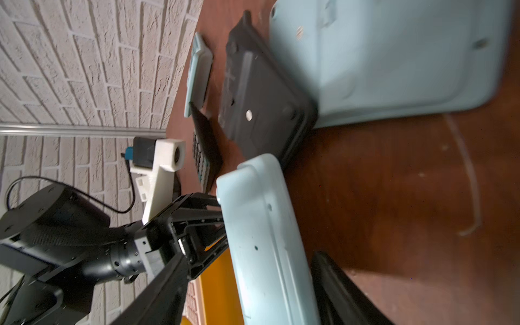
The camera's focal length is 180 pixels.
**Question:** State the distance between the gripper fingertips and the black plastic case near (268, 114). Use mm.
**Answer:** Around 100 mm.

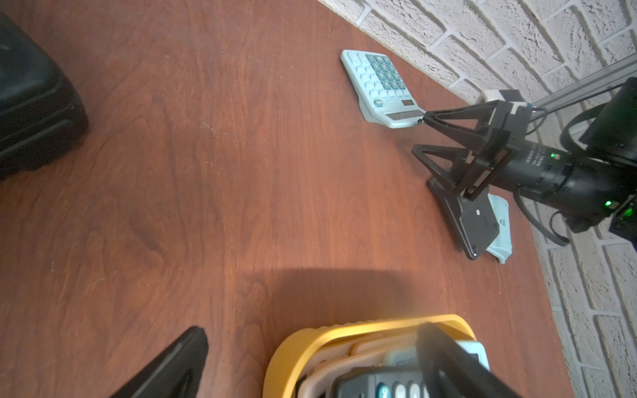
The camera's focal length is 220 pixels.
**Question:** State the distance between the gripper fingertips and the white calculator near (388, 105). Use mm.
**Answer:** Around 338 mm.

